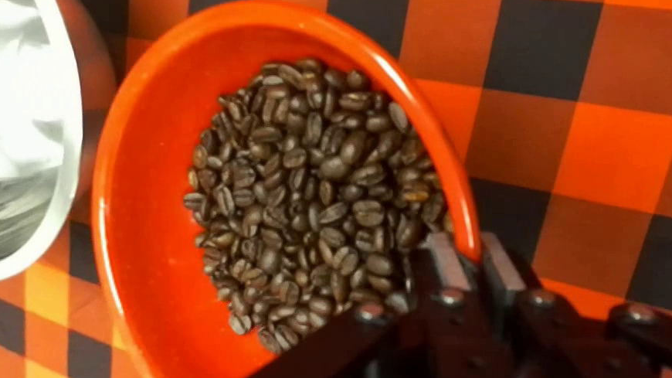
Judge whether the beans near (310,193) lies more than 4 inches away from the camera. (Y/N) Y
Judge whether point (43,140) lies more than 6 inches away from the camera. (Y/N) Y
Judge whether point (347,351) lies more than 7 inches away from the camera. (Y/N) N
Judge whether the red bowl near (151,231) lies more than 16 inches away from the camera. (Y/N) N
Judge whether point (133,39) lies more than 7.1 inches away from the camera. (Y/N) Y
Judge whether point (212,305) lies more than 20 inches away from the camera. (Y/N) N
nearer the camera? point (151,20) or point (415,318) point (415,318)
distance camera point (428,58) 10.6 inches
